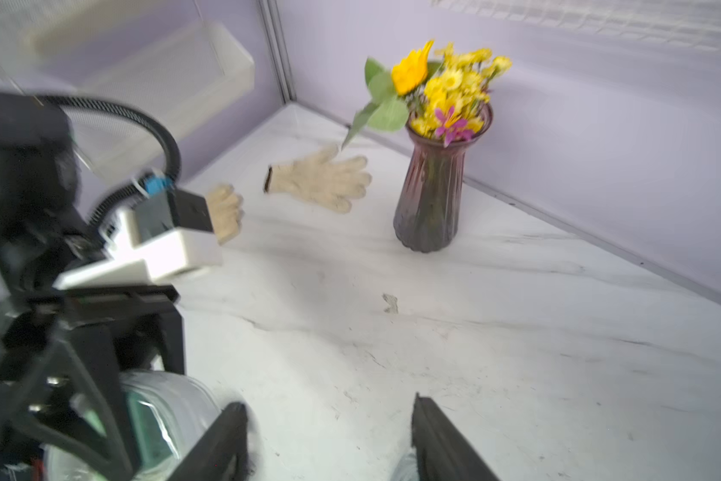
**Question:** What's the depth to the vase at (427, 215) (millimeters)? A rough figure will do. Tell me briefly.
**Answer:** Depth: 428 millimetres.

**Question:** In image terms, is the vase at (427, 215) left of the end effector?
**Answer:** No.

